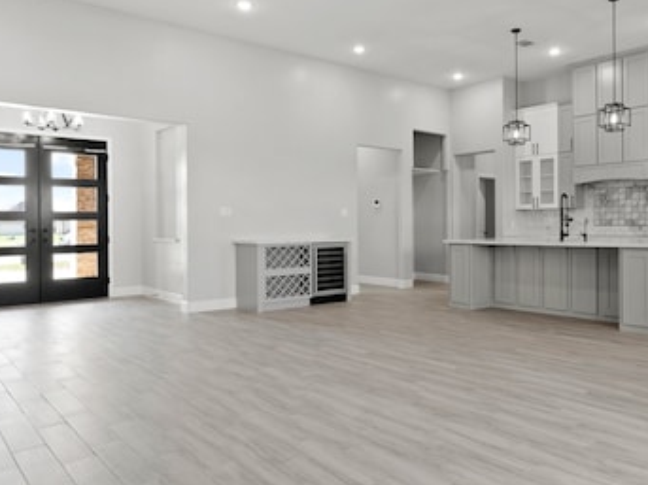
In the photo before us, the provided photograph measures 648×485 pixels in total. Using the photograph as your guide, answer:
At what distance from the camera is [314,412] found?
317 cm

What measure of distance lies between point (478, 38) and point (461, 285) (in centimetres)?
327

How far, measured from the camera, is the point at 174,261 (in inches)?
317

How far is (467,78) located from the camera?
903cm

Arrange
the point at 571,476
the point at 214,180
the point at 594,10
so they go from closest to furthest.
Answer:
1. the point at 571,476
2. the point at 594,10
3. the point at 214,180

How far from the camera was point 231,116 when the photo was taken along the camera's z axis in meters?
7.44

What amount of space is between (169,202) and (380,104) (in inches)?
140

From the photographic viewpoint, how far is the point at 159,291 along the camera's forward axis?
8605 millimetres

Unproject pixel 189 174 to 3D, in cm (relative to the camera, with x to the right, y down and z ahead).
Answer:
(-162, -84, 714)

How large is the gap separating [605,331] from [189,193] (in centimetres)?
505

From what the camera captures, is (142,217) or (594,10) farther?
(142,217)

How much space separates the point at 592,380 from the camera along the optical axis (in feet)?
11.6

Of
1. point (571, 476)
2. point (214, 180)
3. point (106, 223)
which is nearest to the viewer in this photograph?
point (571, 476)

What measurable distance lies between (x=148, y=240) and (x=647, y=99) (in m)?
7.61

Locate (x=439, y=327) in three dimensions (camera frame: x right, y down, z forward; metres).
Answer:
(1.20, 0.88, 5.61)

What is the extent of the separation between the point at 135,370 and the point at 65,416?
3.24 feet

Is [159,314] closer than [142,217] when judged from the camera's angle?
Yes

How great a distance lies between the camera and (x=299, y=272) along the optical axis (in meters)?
7.51

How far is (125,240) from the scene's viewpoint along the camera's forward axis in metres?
8.98

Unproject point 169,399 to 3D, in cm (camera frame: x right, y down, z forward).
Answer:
(-92, 96, 354)

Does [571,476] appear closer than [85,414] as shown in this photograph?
Yes

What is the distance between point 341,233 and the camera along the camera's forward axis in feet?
27.9

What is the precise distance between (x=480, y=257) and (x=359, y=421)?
166 inches
